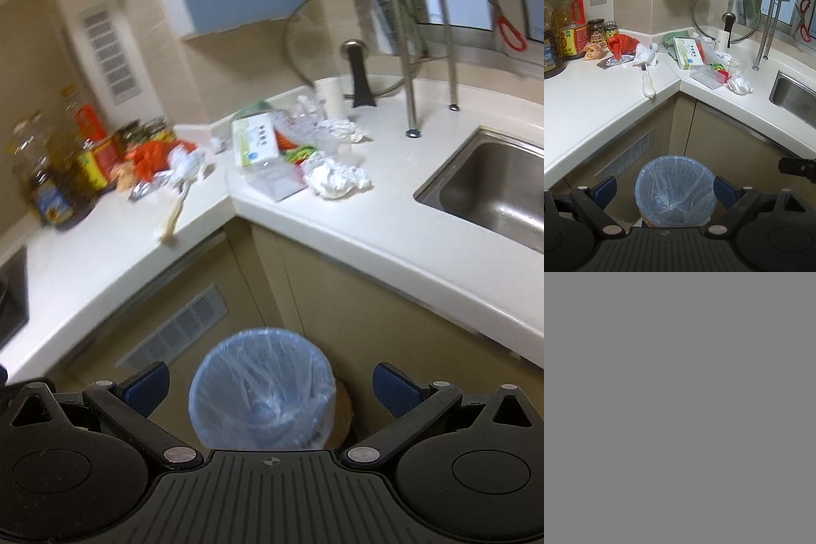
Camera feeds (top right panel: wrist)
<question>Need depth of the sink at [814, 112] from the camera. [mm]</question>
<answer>Around 670 millimetres.</answer>
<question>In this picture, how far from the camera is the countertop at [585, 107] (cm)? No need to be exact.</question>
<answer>Around 35 centimetres.</answer>
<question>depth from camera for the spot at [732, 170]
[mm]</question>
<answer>Around 587 millimetres.</answer>
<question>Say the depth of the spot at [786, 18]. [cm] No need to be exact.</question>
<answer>Around 72 centimetres.</answer>
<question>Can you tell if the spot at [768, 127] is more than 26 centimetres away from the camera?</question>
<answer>Yes.</answer>
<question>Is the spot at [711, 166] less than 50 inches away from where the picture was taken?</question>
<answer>Yes.</answer>
